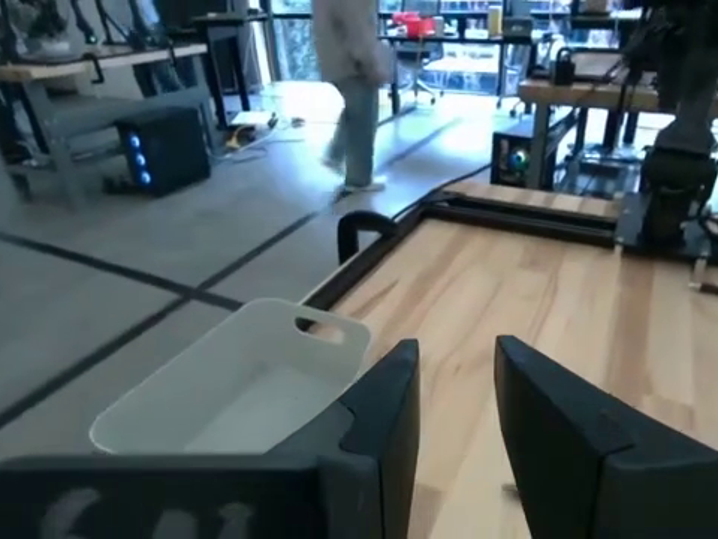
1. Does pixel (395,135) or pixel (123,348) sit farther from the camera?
Pixel (395,135) is further.
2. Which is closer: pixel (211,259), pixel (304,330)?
That would be pixel (304,330).
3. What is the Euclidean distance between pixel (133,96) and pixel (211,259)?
Roughly 1.8 meters.
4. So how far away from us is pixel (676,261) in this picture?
Roughly 0.6 meters.
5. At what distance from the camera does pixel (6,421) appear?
Somewhere near 1.7 meters.
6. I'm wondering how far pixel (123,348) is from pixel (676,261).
I get 1.9 meters.
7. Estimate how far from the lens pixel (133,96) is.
I'd say 3.7 meters.
